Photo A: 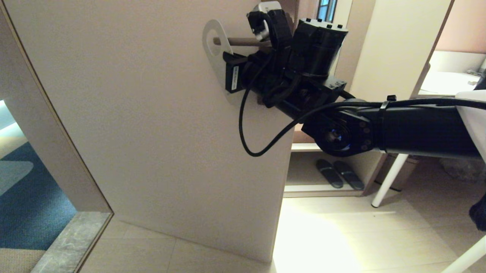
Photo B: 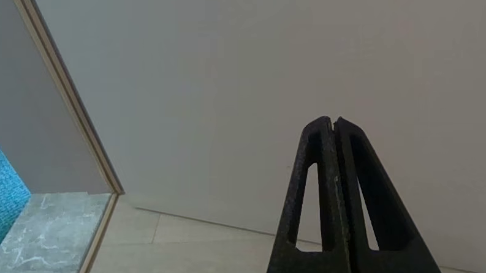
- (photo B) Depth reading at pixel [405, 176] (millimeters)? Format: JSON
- {"answer_mm": 703}
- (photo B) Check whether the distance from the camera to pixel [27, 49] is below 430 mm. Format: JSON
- {"answer": false}
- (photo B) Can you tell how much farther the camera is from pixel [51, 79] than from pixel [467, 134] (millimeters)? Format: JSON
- {"answer_mm": 273}
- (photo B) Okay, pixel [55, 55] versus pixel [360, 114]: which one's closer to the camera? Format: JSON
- {"answer": "pixel [360, 114]"}
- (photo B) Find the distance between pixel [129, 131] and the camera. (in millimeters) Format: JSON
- {"answer_mm": 890}
